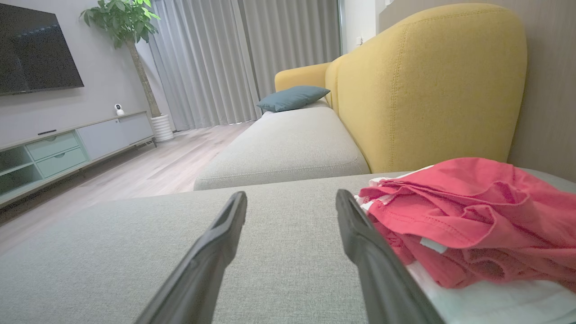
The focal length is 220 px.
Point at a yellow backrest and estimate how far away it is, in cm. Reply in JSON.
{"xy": [430, 86], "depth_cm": 46.4}
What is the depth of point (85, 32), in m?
2.451
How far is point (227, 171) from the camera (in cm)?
69.1
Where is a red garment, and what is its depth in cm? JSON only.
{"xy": [470, 203], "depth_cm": 15.6}
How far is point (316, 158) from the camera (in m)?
0.662
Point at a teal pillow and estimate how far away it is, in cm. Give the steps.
Location: (293, 98)
Edges: (262, 108), (325, 88)
Apparent span = √((325 - 262)² + (108 - 88)²) = 66 px
True span ≈ 53.4 cm
Depth = focal length · true span / apparent span = 220 · 53.4 / 66 = 178.0 cm
